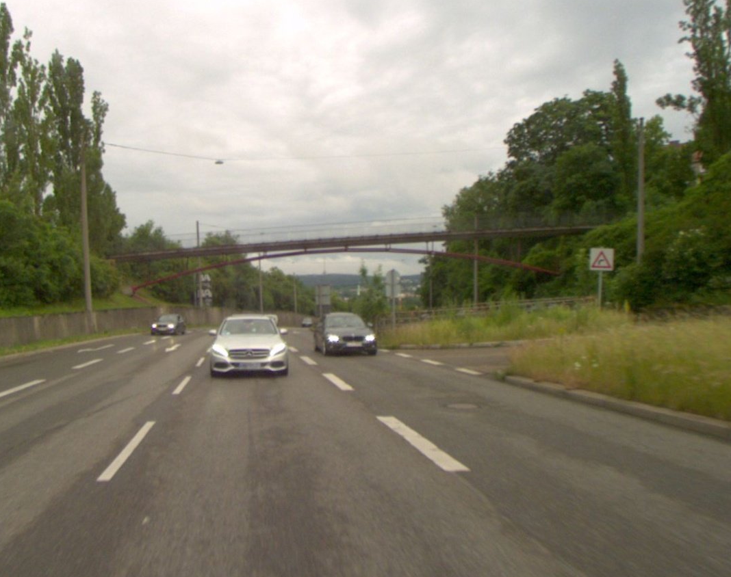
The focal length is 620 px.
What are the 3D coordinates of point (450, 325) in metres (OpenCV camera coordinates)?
(2.87, 1.45, 24.70)

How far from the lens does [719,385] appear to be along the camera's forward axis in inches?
330

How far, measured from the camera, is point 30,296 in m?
26.4

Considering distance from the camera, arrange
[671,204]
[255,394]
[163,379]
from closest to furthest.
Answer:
[255,394]
[163,379]
[671,204]

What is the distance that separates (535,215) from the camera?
76.1 metres

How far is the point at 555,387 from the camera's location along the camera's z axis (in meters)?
11.7

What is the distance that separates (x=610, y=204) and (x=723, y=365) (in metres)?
55.5

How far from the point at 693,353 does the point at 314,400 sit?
18.7 feet

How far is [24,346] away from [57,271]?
30.3 feet

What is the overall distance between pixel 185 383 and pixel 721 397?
32.1 feet

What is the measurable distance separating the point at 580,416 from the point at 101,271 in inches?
1329

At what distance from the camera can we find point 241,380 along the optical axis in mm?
14080

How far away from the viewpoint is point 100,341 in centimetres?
2978

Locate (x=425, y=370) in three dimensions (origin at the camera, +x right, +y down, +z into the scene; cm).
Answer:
(136, 217, 1687)

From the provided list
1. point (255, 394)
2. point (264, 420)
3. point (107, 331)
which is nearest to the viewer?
point (264, 420)

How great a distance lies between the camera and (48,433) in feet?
26.5

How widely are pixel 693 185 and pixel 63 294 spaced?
4577 centimetres

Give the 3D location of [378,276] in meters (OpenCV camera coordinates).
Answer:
(0.22, -0.47, 26.84)

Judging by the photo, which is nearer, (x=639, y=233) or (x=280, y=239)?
(x=639, y=233)

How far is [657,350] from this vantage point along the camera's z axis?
35.6 ft

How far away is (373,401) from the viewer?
439 inches

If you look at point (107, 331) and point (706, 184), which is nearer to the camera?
point (107, 331)

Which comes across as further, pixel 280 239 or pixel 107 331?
pixel 280 239
